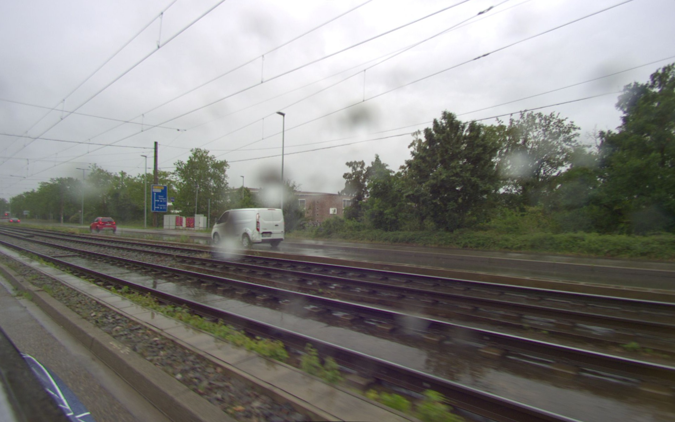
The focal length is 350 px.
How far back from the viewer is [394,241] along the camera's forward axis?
1827 centimetres

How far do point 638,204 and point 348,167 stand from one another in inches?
1277

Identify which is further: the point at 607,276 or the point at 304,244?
the point at 304,244

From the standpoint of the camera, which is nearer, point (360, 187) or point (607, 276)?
point (607, 276)

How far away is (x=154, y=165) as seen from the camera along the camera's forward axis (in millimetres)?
45726

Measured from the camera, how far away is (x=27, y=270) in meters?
9.04

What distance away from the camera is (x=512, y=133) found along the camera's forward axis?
38245mm

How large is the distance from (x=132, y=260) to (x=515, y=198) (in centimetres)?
3752

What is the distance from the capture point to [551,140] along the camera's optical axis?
35849mm

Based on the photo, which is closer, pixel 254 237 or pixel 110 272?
pixel 110 272

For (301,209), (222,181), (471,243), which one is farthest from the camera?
(222,181)

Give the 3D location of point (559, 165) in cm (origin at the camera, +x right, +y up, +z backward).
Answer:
(2335, 448, -3611)

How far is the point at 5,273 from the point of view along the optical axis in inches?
346

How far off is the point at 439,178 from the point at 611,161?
35.6 feet

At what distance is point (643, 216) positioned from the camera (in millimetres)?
17438

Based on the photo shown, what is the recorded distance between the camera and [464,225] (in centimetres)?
1670

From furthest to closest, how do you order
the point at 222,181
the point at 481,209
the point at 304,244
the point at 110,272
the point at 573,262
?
the point at 222,181 → the point at 304,244 → the point at 481,209 → the point at 573,262 → the point at 110,272

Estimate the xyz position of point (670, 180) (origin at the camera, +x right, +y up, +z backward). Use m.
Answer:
(15.68, 1.33, -16.27)

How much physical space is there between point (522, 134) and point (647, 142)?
2510 centimetres

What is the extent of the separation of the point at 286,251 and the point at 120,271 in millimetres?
6410

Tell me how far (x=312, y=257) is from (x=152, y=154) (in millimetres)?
41304

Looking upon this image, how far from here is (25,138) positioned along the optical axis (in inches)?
1443

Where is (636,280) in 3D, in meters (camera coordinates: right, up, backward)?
(10.25, -2.30, -11.80)
